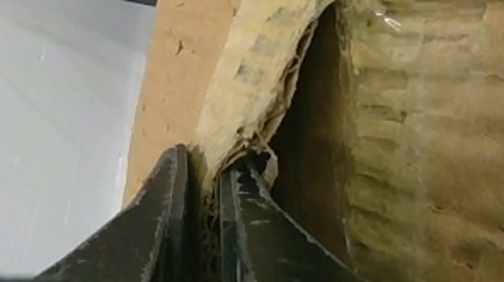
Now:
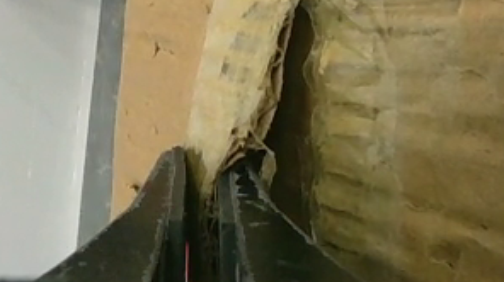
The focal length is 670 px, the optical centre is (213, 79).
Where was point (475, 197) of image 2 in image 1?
moved
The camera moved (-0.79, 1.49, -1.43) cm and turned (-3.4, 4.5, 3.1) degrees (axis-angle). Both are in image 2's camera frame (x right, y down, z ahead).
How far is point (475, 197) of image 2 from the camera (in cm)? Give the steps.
Same point in image 1: it moved, so can't triangulate
Estimated depth ~ 9.9 cm
